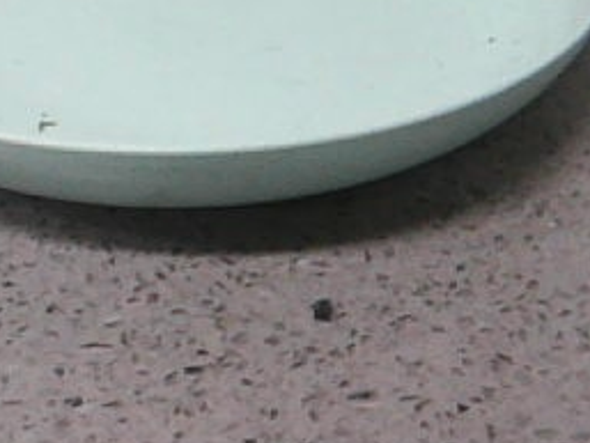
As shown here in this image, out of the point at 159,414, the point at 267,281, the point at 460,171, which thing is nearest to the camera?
the point at 159,414

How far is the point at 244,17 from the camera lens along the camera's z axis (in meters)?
0.287

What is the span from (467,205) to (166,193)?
0.210 feet

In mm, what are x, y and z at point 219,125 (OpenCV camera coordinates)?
(-17, -21, 246)

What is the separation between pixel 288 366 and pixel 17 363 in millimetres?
46

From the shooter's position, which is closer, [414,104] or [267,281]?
[267,281]

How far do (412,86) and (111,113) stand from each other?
0.069 meters

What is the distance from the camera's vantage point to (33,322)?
197mm

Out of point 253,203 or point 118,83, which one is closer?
point 253,203

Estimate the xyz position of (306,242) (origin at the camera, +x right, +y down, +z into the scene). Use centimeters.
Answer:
(0.2, 0.4, 21.9)

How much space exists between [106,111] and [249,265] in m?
0.059

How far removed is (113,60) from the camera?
26.6 centimetres

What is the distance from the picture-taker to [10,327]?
0.643 feet

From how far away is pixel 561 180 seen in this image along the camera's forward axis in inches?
9.43

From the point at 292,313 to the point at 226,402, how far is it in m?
0.025

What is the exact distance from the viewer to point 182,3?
0.291 m

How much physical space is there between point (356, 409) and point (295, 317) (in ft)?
0.079

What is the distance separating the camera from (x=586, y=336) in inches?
7.89

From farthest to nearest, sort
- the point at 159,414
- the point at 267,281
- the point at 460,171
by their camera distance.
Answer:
the point at 460,171, the point at 267,281, the point at 159,414

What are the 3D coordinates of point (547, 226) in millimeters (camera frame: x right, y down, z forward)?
(50, 1, 226)

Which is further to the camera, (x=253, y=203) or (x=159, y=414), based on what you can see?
(x=253, y=203)

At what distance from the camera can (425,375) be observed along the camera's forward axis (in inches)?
7.53

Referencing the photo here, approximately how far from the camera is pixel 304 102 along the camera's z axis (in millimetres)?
255
